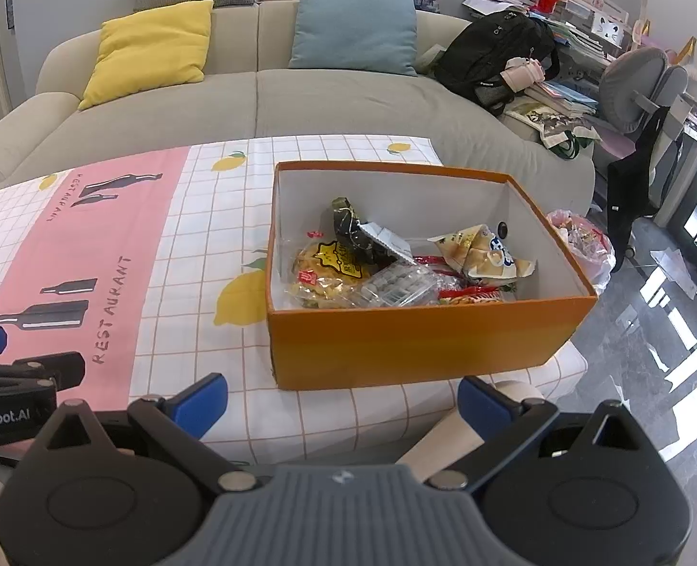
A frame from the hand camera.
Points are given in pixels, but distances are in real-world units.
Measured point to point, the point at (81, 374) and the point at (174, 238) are 329 mm apart.
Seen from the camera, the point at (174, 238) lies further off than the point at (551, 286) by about 100 mm.
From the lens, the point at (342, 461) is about 309 mm away.
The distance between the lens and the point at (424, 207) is 438 mm.
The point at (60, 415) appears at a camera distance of 64 mm.
